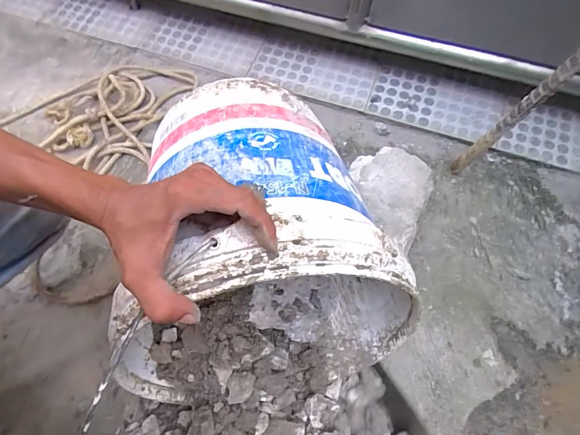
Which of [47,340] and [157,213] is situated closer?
[157,213]

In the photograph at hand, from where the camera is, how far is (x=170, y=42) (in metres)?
0.962

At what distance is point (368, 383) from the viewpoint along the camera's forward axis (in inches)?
18.67

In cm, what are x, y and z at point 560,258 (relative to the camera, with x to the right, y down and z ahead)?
(47.5, 7.3, 64.9)

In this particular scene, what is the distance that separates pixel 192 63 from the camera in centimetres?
93.2

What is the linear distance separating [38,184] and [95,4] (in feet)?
3.265

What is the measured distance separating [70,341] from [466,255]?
645 mm

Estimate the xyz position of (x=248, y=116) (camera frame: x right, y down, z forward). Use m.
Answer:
(-0.047, -0.114, 0.418)

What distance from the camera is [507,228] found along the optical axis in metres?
0.685

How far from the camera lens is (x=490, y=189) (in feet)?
2.400

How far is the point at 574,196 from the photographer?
71.6cm

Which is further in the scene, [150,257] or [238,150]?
[238,150]

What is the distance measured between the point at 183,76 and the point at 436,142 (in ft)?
1.997

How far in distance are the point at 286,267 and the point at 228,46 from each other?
0.828m

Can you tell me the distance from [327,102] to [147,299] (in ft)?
2.340

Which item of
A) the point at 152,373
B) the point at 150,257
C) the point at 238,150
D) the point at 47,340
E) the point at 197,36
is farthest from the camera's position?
the point at 197,36

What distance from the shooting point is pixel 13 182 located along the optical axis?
10.52 inches

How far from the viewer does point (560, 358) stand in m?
0.556

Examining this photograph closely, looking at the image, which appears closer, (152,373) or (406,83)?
(152,373)

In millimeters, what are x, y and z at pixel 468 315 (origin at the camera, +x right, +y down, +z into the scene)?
(284, 156, 588)

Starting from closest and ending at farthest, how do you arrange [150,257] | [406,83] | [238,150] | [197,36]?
[150,257] < [238,150] < [406,83] < [197,36]

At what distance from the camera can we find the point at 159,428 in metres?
0.469

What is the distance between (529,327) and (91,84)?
3.294ft
